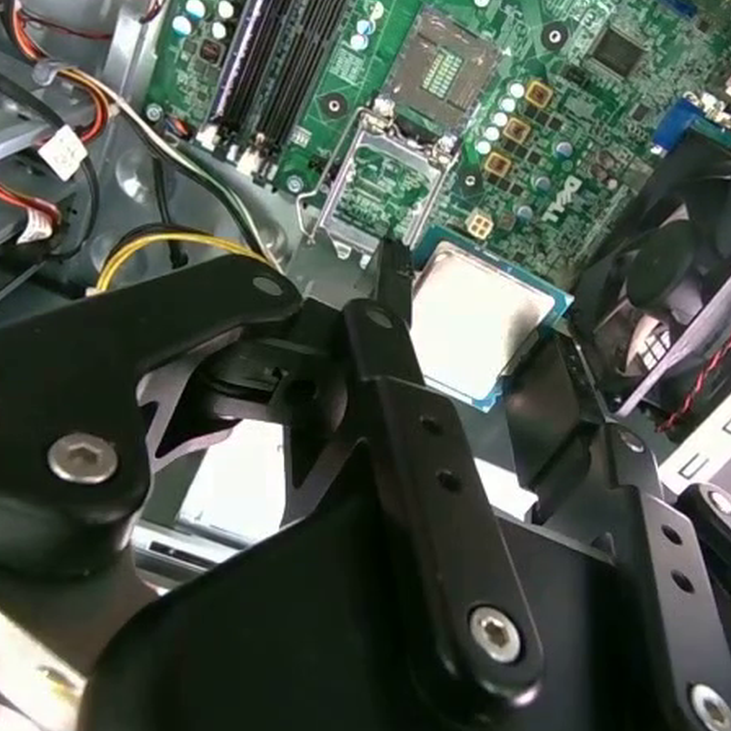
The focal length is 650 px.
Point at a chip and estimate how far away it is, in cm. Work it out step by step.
Pixel: (615, 53)
Opposite edges: (597, 39), (635, 65)
Size in pixels = √((635 - 597)² + (65 - 39)²) = 46 px
Physical size ≈ 2.1 cm
Depth = focal length · physical size / size in pixels = 650 · 2.1 / 46 = 29.7 cm
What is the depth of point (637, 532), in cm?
9.4
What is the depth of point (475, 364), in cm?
16.0
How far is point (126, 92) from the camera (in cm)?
30.4
